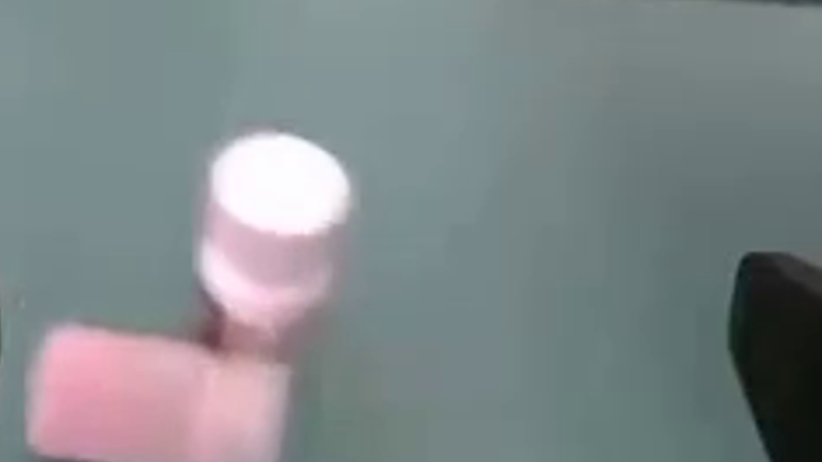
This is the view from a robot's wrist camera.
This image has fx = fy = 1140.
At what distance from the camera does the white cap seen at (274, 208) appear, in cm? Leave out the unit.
27.6
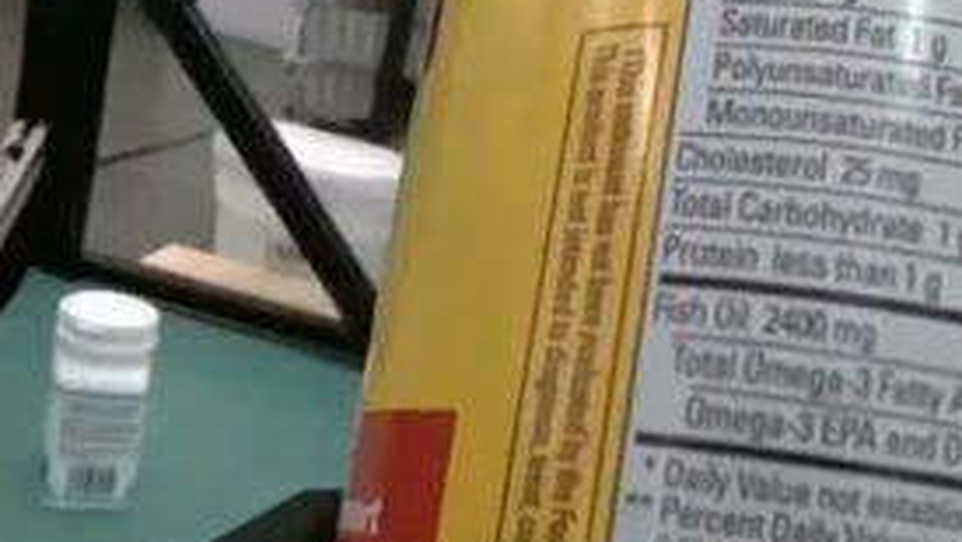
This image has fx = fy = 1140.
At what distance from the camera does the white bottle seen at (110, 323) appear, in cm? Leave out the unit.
45.6
